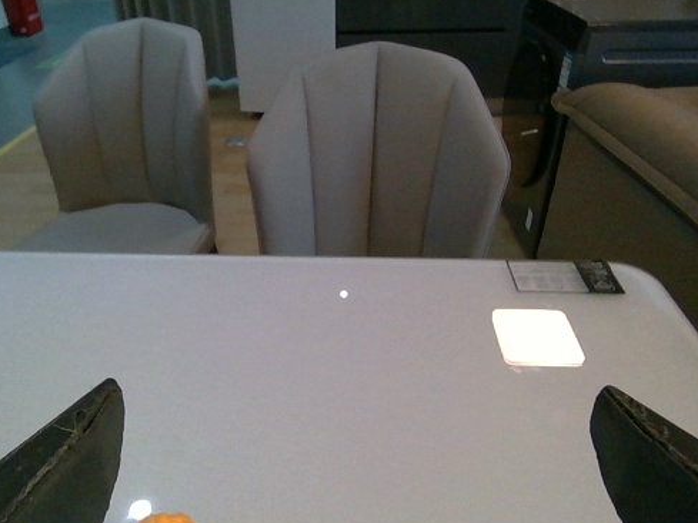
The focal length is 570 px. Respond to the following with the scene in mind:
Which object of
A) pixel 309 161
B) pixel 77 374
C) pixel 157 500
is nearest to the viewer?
pixel 157 500

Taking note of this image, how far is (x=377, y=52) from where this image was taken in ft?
3.338

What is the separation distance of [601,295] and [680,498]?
73.2 centimetres

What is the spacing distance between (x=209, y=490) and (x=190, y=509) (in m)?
0.023

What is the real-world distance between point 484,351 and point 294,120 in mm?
557

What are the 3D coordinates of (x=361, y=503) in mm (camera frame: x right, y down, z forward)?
(10, 205, 476)

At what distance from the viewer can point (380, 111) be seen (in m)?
1.030

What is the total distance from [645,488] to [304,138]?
0.983 meters

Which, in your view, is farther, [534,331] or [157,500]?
[534,331]

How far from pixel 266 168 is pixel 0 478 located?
3.122ft

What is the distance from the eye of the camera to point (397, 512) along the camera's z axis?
0.470m

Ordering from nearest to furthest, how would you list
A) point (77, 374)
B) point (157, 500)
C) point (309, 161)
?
point (157, 500), point (77, 374), point (309, 161)

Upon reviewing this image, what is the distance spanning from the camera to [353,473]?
50.2cm

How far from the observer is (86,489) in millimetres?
82

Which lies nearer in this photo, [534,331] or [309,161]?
[534,331]

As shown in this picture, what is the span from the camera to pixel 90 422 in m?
0.083

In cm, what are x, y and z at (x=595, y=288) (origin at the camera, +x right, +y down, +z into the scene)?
(32.6, 3.6, 77.3)

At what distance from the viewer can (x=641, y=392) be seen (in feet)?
1.998

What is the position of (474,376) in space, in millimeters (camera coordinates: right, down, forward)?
(135, 125, 621)

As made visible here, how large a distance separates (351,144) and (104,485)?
0.981 meters

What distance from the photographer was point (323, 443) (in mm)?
531

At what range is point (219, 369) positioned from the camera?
2.033 feet

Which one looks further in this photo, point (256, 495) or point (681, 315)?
point (681, 315)
